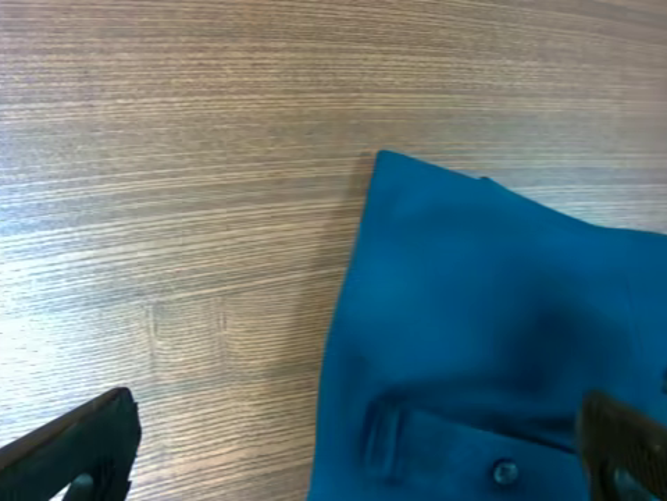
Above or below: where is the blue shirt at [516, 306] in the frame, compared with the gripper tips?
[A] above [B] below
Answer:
[A] above
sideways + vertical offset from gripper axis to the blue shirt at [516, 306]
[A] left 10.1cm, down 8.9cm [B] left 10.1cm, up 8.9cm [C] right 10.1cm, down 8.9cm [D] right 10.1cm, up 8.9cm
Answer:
[C] right 10.1cm, down 8.9cm
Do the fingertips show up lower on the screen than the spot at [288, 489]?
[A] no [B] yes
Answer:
[A] no
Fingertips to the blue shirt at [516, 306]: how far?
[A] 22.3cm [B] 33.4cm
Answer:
[A] 22.3cm
